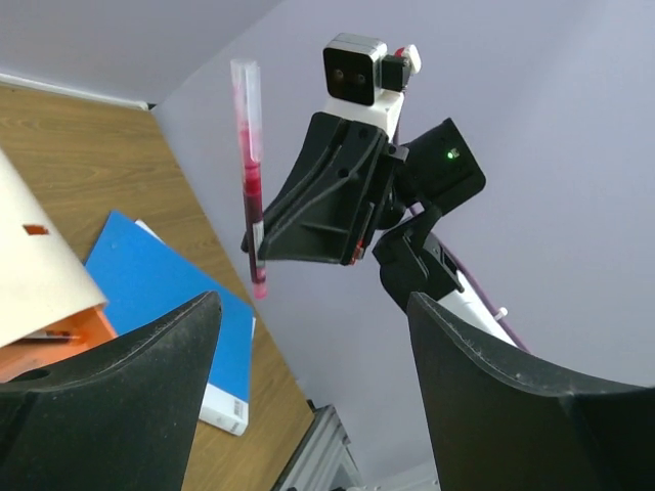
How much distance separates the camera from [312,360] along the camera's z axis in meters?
0.860

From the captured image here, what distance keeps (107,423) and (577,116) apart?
73.6 centimetres

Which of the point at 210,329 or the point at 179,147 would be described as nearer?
the point at 210,329

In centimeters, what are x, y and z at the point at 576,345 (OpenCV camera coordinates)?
(42.7, 16.4, 68.7)

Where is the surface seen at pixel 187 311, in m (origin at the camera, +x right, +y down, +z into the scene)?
(-0.042, 0.018, 0.118)

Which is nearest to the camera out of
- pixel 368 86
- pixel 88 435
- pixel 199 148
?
pixel 88 435

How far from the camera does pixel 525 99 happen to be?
63.8 centimetres

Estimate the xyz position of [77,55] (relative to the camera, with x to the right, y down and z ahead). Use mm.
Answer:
(-386, -297, 604)

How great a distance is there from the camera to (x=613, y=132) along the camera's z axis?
60.9 centimetres

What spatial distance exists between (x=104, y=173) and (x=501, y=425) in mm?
698

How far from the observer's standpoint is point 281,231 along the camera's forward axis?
233 millimetres

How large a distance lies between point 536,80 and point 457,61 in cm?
12.7

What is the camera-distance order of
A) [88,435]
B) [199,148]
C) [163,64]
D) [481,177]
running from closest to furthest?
[88,435] → [481,177] → [163,64] → [199,148]

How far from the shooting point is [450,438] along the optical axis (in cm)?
9.6

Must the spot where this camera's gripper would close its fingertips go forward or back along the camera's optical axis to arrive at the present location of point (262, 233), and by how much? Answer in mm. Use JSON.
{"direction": "forward", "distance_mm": 74}

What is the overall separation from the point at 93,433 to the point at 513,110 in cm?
71.8

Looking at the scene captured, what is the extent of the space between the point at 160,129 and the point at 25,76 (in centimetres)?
28.2

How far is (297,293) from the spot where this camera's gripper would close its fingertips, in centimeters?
69.5

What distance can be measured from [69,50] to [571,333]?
3.027 feet

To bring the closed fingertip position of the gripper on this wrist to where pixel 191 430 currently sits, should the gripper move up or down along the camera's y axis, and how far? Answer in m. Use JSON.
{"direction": "down", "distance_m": 0.035}

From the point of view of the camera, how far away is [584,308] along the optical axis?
672 mm

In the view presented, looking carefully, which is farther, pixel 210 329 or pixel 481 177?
pixel 481 177

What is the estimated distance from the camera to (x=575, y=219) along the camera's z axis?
2.130ft

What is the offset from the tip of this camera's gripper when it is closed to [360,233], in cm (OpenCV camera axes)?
(2.8, -3.1, 13.8)

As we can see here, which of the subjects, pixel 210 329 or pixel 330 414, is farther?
pixel 330 414

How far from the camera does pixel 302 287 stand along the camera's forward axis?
0.832 m

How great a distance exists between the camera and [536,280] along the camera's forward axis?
687 mm
